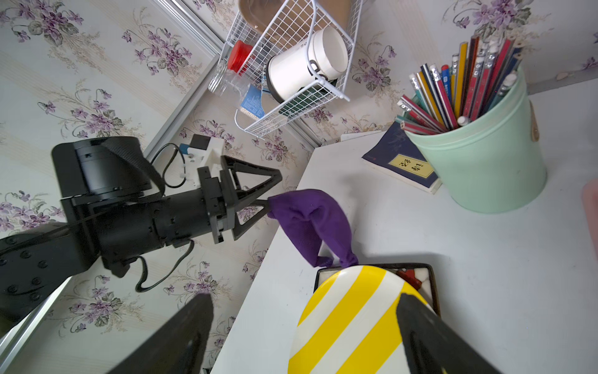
in the picture how much farther away point (406, 210) is than point (397, 267)
6.2 cm
in the picture how much farther away the purple cloth at (310, 220) is than the black-rimmed tray at (431, 278)
9.2 cm
in the picture how much farther away point (67, 348) is than point (543, 102)
14.0 cm
in the picture how much farther away point (165, 297) is than point (382, 198)
11.9 cm
